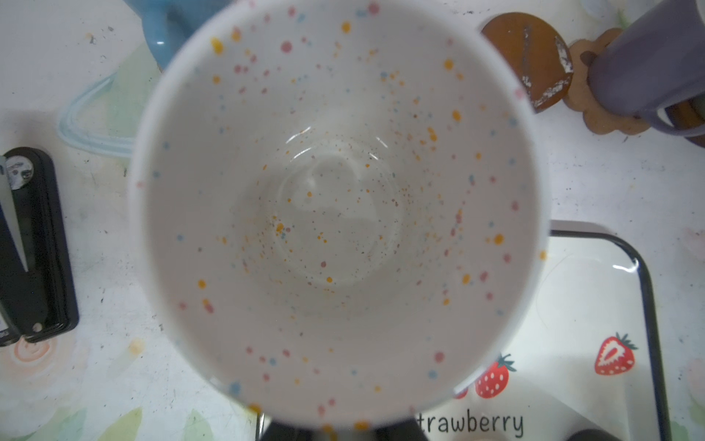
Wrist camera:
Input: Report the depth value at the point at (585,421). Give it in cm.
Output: It's about 22.4 cm away.
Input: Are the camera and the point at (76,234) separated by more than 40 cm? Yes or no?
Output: no
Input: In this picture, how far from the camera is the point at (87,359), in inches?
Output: It's 8.2 in away.
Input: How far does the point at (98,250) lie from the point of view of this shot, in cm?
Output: 22.0 cm from the camera.
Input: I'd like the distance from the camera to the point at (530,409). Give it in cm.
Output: The point at (530,409) sits about 22.3 cm away.
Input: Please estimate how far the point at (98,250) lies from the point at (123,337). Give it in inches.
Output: roughly 3.0 in
